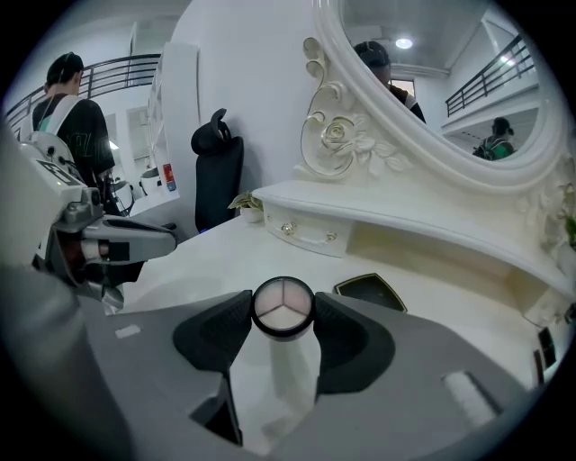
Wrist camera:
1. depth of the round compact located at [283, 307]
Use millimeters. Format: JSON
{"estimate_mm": 89}
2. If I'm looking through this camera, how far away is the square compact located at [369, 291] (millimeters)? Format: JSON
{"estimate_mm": 128}
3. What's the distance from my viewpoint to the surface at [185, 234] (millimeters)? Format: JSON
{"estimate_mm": 868}
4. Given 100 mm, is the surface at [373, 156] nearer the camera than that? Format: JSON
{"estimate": false}
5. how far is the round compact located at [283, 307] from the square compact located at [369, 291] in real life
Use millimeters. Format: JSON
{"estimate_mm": 102}
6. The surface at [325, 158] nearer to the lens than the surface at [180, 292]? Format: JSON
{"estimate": false}
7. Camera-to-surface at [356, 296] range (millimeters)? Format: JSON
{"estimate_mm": 125}
